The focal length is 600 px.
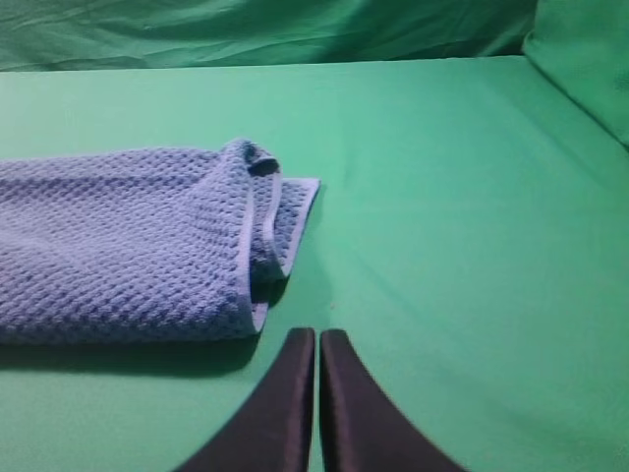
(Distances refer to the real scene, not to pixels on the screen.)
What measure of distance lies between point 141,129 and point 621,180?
41.6 centimetres

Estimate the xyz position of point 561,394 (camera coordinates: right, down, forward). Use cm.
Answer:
(12.1, 6.7, 28.3)

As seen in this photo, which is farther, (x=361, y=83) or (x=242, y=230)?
(x=361, y=83)

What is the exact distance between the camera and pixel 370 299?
0.339 meters

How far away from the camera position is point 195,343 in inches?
12.35

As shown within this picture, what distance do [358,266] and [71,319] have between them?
0.164 meters

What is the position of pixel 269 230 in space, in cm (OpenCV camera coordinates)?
(-1.9, -1.2, 32.8)

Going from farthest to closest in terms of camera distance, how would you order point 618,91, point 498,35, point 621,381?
1. point 498,35
2. point 618,91
3. point 621,381

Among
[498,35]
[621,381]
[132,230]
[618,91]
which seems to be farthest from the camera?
[498,35]

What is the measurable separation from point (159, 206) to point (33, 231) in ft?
0.267

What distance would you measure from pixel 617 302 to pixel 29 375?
313 mm

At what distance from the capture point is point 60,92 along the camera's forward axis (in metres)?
0.692

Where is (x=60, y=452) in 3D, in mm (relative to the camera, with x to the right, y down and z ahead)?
(-108, 89, 267)

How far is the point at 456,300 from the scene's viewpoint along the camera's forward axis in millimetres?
337

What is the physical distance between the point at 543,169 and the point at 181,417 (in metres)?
0.320

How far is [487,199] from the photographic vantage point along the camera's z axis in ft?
1.372

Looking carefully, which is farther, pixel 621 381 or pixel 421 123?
pixel 421 123

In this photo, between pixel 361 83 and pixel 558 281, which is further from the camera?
pixel 361 83

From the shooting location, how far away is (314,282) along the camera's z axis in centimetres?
35.1

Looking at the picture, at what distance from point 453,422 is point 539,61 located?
477 mm

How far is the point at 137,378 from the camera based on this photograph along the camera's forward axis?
0.979 ft

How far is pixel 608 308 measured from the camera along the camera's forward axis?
328 mm

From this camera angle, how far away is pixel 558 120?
0.512 m
